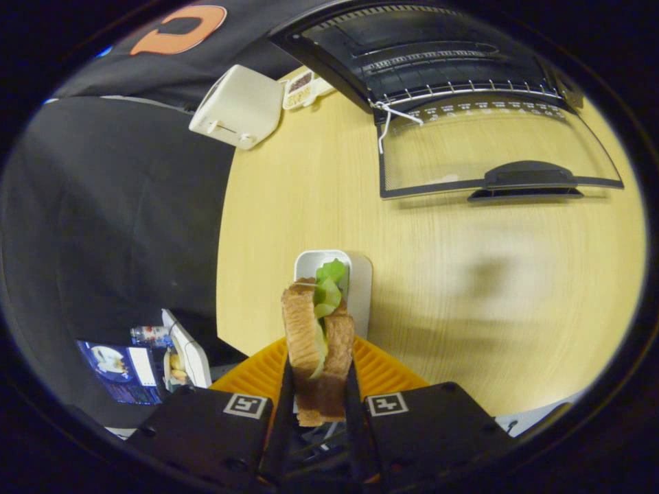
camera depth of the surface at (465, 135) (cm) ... 17.6
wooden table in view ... Yes.
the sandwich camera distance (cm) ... 10.3
